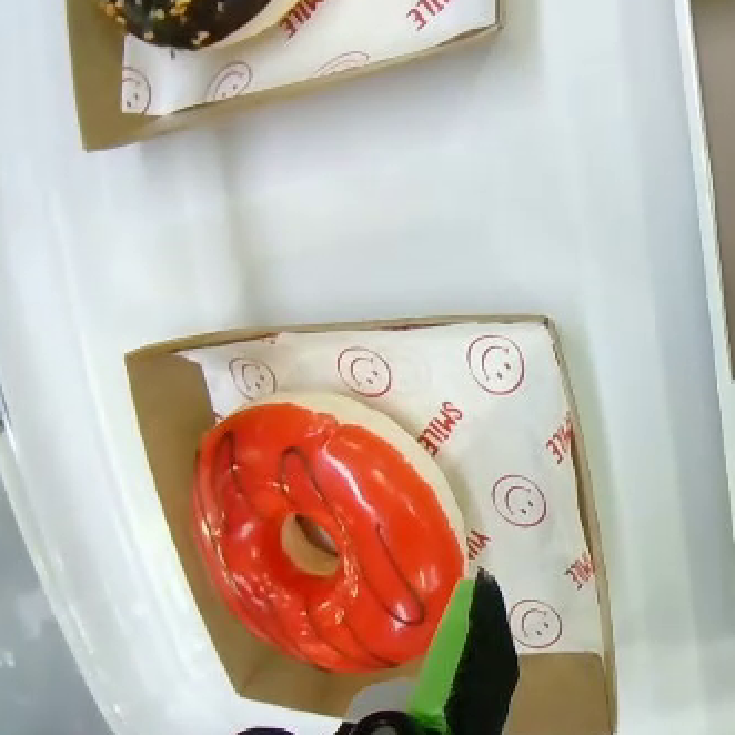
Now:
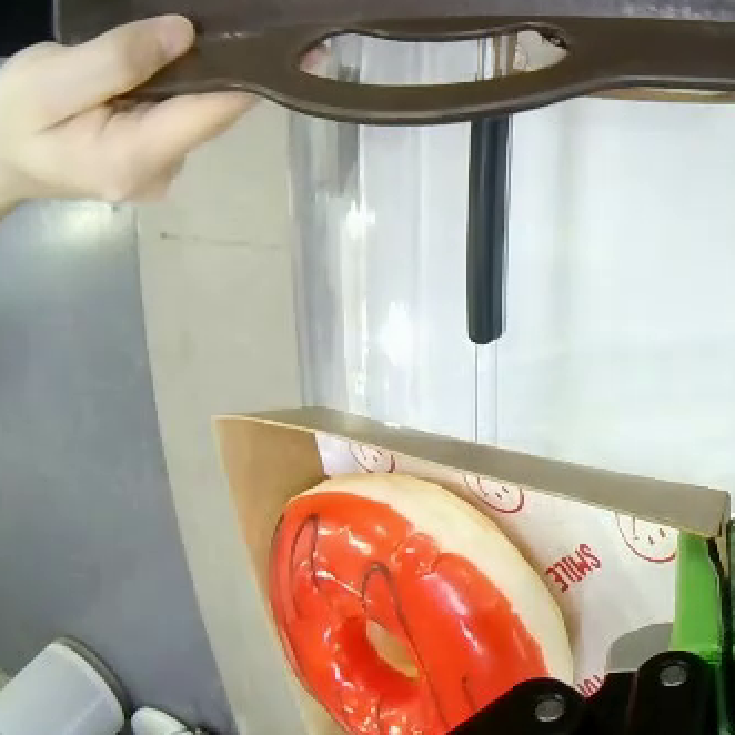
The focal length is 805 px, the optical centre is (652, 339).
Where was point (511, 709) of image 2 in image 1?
on the gripper
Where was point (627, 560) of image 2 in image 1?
moved
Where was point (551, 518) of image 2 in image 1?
moved
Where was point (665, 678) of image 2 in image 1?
on the gripper
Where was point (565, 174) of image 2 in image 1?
[248, 283]
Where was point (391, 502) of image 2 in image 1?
moved
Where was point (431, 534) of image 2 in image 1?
moved
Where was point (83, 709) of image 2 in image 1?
out of view
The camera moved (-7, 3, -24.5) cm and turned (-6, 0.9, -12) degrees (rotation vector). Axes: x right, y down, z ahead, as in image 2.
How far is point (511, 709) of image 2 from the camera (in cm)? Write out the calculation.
In image 1: it moves with the camera, so can't triangulate
Depth ≈ 10.0 cm
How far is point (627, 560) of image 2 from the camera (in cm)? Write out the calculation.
In image 1: it moved, so can't triangulate
Depth ≈ 16.9 cm
